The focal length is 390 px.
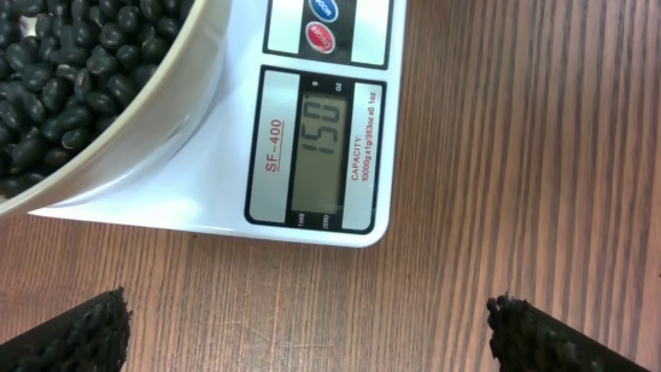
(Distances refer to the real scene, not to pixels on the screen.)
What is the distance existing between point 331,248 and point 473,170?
0.251ft

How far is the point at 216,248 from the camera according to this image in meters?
0.184

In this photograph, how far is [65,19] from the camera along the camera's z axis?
13.6cm

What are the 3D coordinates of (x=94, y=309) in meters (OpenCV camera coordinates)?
(-0.050, 0.026, 0.081)

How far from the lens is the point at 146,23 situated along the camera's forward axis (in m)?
0.129

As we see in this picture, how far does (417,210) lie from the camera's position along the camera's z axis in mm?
186

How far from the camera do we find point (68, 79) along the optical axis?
4.99 inches

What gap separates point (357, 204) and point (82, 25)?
0.401ft

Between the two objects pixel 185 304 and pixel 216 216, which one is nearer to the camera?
pixel 216 216

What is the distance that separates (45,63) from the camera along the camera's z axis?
0.426 ft

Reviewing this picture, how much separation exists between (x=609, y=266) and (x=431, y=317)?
87mm

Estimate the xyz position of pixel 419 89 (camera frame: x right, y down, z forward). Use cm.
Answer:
(4.2, -4.6, 18.8)

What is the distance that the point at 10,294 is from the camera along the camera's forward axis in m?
0.182

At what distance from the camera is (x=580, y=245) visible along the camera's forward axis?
0.611 ft

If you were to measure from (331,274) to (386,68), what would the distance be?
0.097 meters

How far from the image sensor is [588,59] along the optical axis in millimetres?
191

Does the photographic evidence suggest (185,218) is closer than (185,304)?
Yes

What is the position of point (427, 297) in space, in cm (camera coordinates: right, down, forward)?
(4.5, 5.2, 18.4)

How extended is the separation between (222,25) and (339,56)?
74mm

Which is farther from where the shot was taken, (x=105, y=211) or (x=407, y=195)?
(x=407, y=195)

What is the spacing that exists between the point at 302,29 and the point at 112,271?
0.466ft
